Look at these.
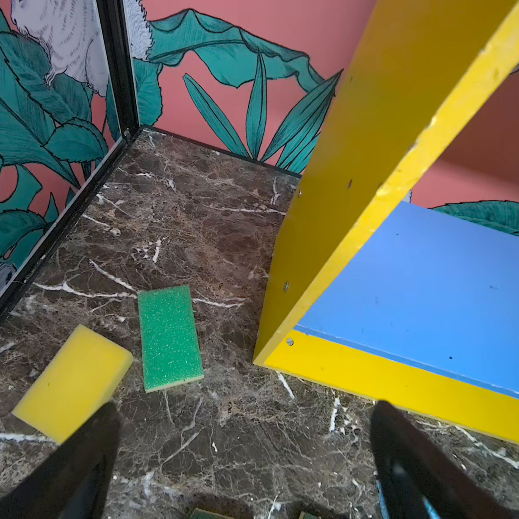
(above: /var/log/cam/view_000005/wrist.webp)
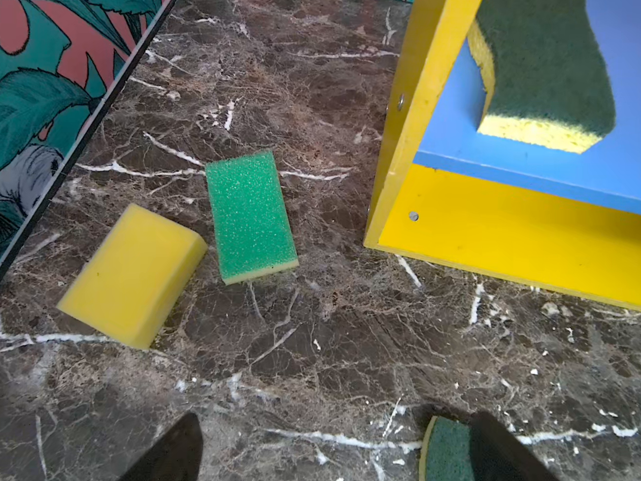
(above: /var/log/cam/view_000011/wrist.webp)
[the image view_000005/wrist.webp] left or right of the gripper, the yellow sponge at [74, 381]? left
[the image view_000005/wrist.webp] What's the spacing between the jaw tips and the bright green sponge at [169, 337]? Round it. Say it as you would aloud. eleven inches
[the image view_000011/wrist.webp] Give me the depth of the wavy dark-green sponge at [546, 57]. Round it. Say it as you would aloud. seven inches
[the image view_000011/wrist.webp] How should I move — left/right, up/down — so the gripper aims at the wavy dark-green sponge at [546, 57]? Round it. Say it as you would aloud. five inches right / four inches up
